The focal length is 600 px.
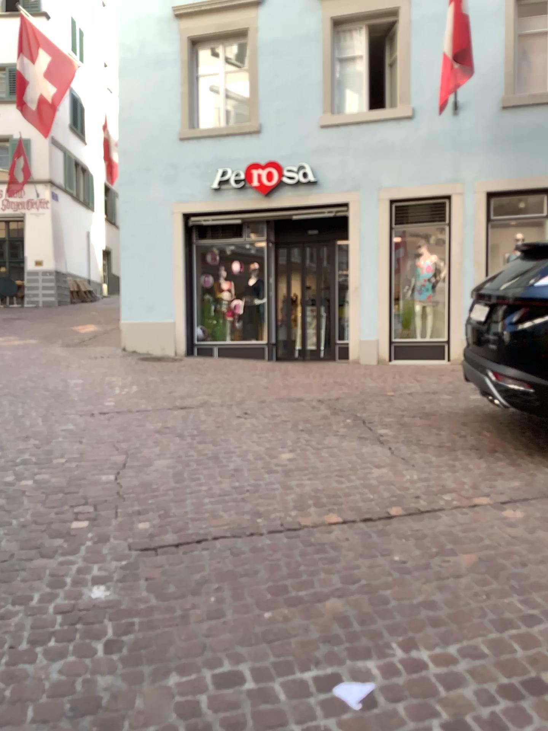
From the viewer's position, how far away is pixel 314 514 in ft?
11.2

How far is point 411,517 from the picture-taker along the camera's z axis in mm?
3328

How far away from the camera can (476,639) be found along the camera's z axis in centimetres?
221

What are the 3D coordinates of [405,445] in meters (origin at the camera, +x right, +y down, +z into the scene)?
(1.00, 0.63, 4.63)

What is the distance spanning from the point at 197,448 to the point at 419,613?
2.50 m

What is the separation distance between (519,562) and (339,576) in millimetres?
845

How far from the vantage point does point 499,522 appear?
323 cm

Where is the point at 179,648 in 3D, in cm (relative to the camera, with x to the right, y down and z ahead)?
(-35, 104, 220)

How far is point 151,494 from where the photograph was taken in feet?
12.0

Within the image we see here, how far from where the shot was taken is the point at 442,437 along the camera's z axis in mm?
4836

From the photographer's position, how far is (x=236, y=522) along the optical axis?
3293 mm

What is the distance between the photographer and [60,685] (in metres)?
2.01

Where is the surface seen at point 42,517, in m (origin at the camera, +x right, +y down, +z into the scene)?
(-1.29, 0.85, 3.34)

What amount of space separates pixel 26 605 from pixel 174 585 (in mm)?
606

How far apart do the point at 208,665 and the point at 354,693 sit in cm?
51

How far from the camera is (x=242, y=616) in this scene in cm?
240
